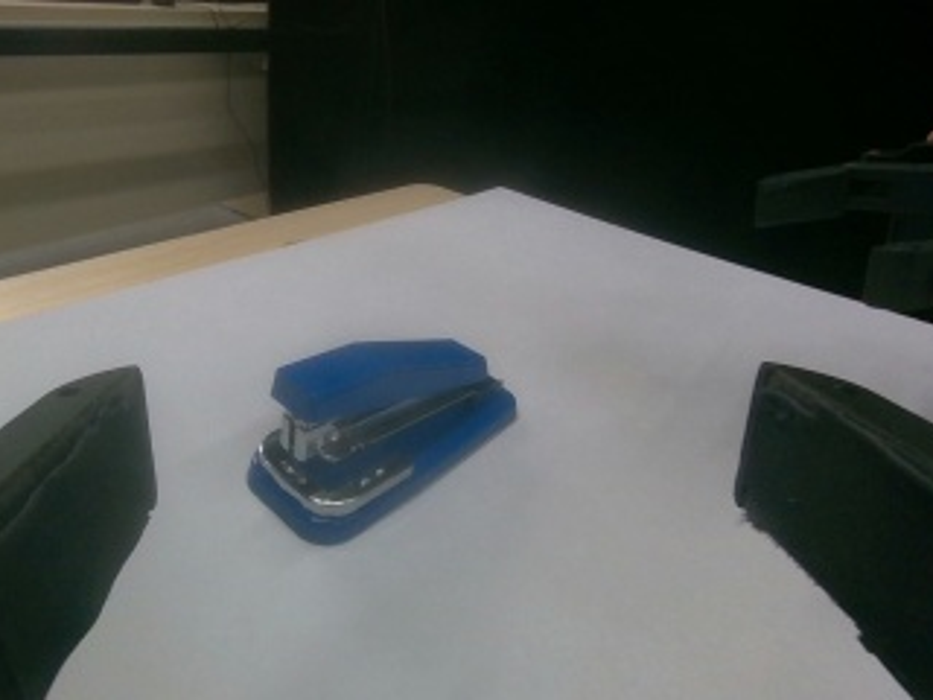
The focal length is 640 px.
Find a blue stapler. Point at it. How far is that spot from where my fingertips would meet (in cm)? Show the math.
Where the fingertips would meet: at (433, 392), depth: about 11.4 cm
Blue stapler: at (395, 403), depth: about 26.2 cm
Forward = object depth - fingertip depth = 26.2 - 11.4 = 14.8 cm
Right of the fingertips: about -0.3 cm
Down from the fingertips: about 1.5 cm
Total distance = sqrt(forward^2 + right^2 + down^2) = sqrt(14.8^2 + (-0.3)^2 + 1.5^2) = 14.9 cm
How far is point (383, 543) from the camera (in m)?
0.245
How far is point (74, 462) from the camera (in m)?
0.069
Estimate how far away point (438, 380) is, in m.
0.279
